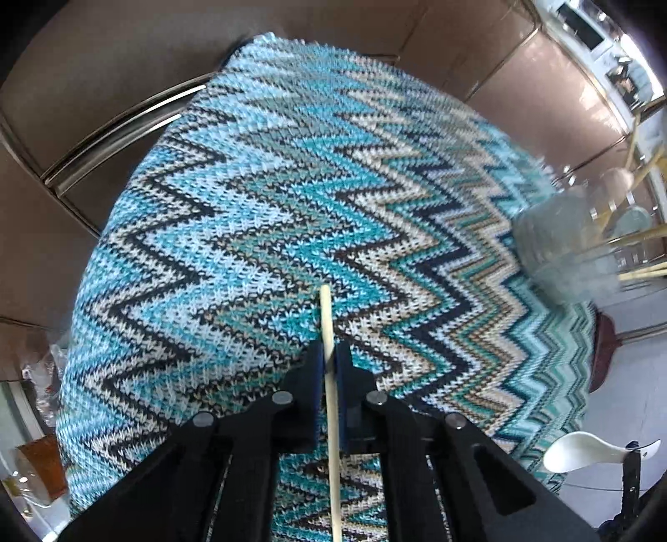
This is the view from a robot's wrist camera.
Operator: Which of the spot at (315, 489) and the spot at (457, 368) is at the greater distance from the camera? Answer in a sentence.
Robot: Between the spot at (315, 489) and the spot at (457, 368), the object deeper in the scene is the spot at (457, 368).
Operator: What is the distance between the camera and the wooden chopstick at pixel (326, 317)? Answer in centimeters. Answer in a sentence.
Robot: The wooden chopstick at pixel (326, 317) sits 12.9 cm from the camera.
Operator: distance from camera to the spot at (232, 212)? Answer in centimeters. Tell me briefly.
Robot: The depth of the spot at (232, 212) is 13.2 cm.
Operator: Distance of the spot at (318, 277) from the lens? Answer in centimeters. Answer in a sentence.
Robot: The spot at (318, 277) appears at a camera distance of 13.7 cm.
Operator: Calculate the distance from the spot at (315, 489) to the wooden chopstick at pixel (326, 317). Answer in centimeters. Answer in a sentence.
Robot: The vector from the spot at (315, 489) to the wooden chopstick at pixel (326, 317) has a length of 10.0 cm.
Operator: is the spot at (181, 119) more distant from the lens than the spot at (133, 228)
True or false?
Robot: True.
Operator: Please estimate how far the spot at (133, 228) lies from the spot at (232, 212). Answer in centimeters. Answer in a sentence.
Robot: The real-world distance between the spot at (133, 228) and the spot at (232, 212) is approximately 6.2 cm.
